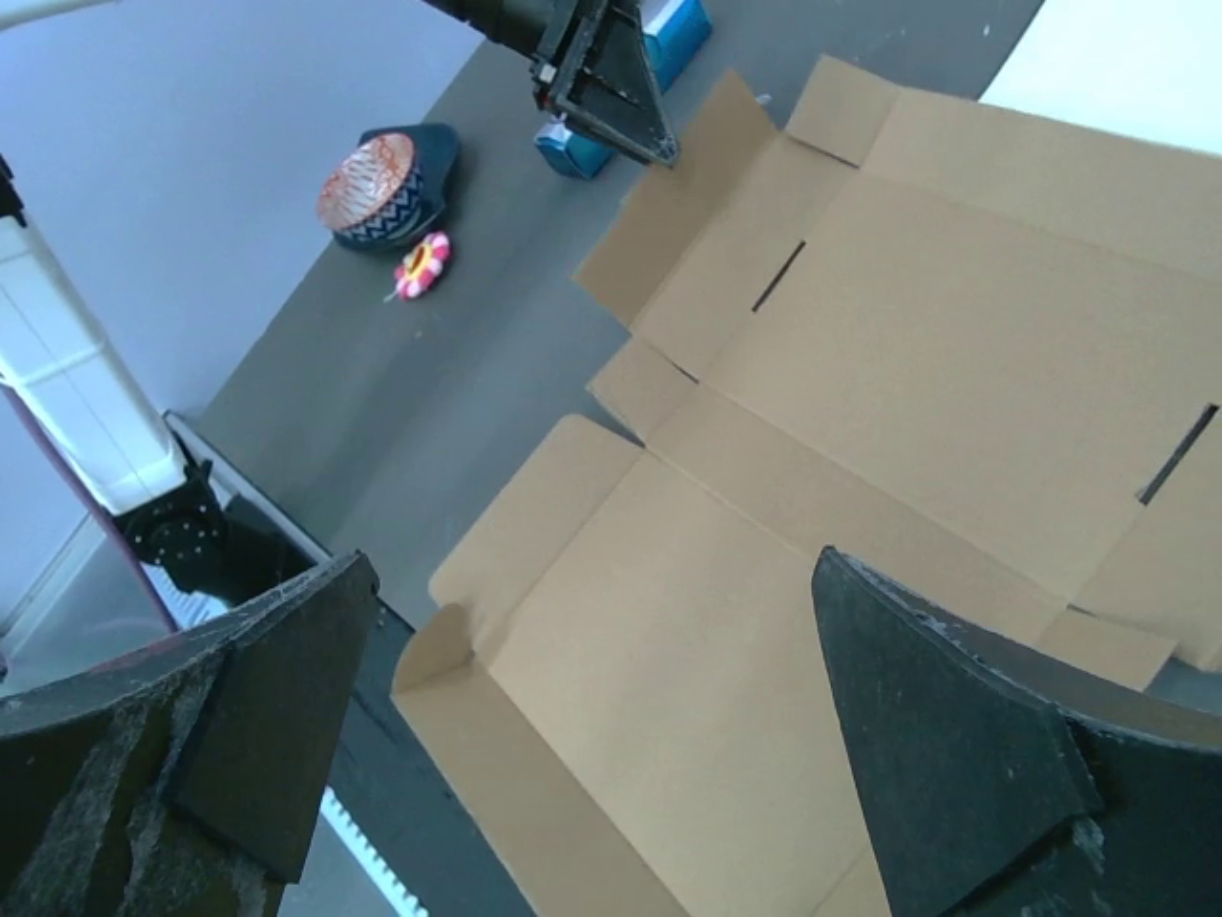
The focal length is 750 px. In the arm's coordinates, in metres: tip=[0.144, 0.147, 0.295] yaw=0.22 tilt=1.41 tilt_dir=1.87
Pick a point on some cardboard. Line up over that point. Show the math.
Cardboard: at (913, 352)
Where the gripper would land: (845, 760)
Gap right in the picture ≈ 0.077 m
Gap up in the picture ≈ 0.228 m
Picture right, in the arm's axes = (cos(yaw), sin(yaw)) = (cos(0.22), sin(0.22)) = (0.976, 0.218)
Picture up, in the arm's axes = (-sin(yaw), cos(yaw)) = (-0.218, 0.976)
Move = gap right × picture right + gap up × picture up = 0.077 × (0.976, 0.218) + 0.228 × (-0.218, 0.976) = (0.025, 0.239) m
Goal = tip + move = (0.144, 0.147) + (0.025, 0.239) = (0.169, 0.386) m
Length of the move = √(0.025² + 0.239²) = 0.240 m
Lined up before the move (within 0.02 m)? 0.240 ≥ 0.02, so no
